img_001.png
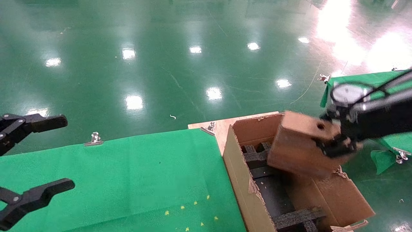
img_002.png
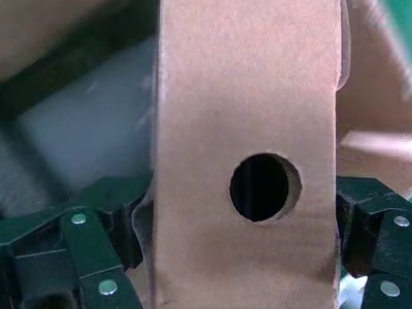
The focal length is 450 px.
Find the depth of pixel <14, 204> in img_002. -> Roughly 42.4 cm.
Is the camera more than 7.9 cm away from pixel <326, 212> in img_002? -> Yes
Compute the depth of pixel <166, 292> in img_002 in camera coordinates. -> 11.8 cm, roughly.
